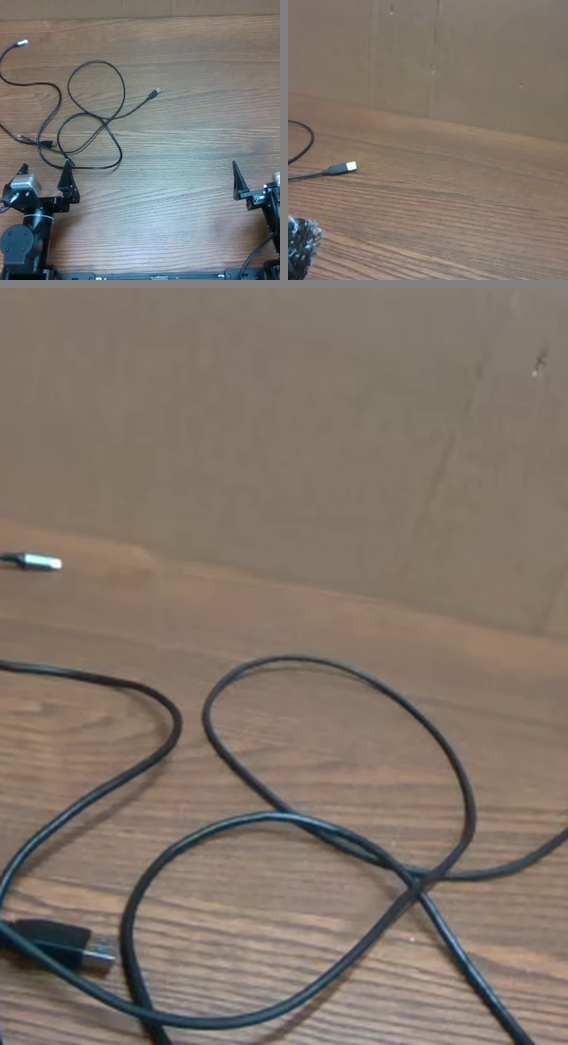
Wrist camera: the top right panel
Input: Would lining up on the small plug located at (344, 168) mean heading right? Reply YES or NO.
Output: NO
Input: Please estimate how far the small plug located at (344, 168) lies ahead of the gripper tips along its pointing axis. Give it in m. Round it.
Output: 0.29
